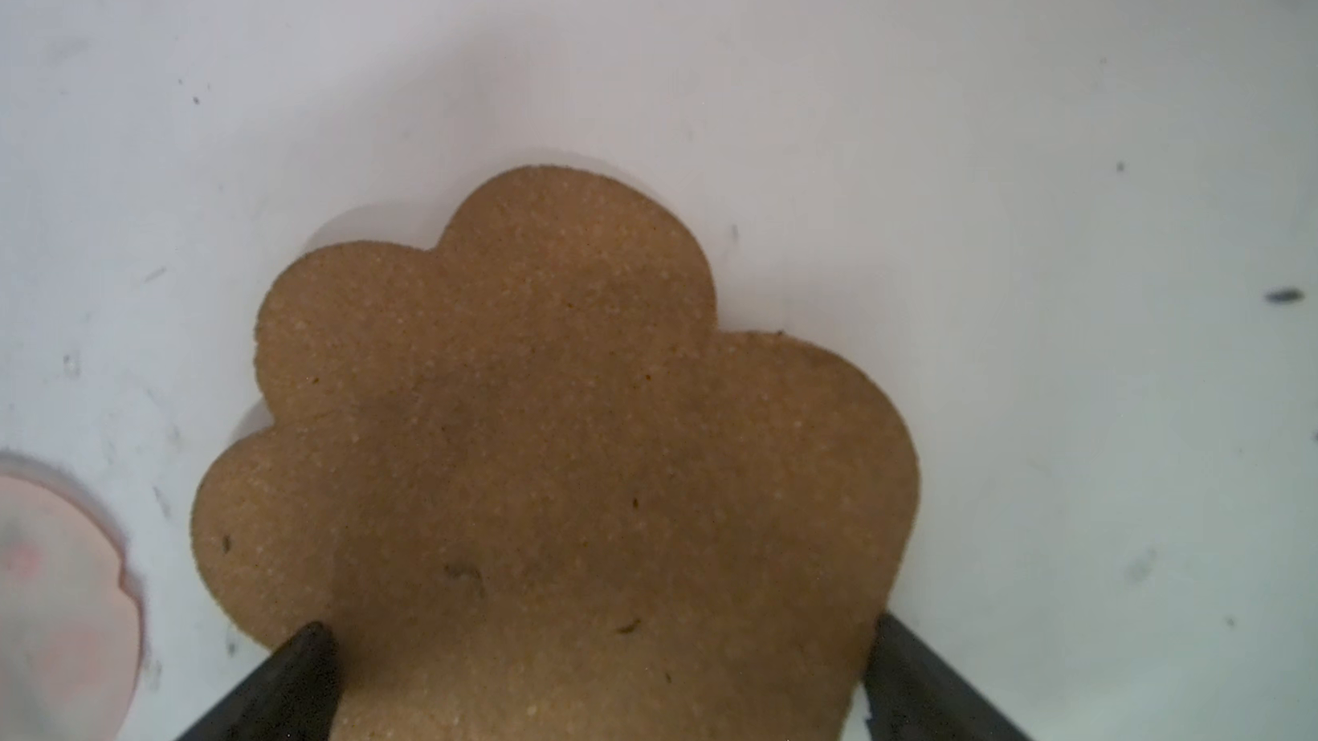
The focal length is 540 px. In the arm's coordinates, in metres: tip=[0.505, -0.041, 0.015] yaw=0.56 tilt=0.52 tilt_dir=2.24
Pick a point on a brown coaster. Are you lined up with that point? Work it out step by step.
Brown coaster: at (583, 505)
Going straight down, the gripper lands at: (601, 645)
Gap right in the picture ≈ -0.003 m
Gap up in the picture ≈ 0.024 m
Picture right, in the arm's axes = (cos(yaw), sin(yaw)) = (cos(0.56), sin(0.56)) = (0.847, 0.531)
Picture up, in the arm's axes = (-sin(yaw), cos(yaw)) = (-0.531, 0.847)
Move = gap right × picture right + gap up × picture up = -0.003 × (0.847, 0.531) + 0.024 × (-0.531, 0.847) = (-0.015, 0.019) m
Goal = tip + move = (0.505, -0.041) + (-0.015, 0.019) = (0.490, -0.022) m
Distance to move = √((-0.015)² + 0.019²) = 0.024 m
Lined up (within 0.02 m)? 0.024 ≥ 0.02, so no
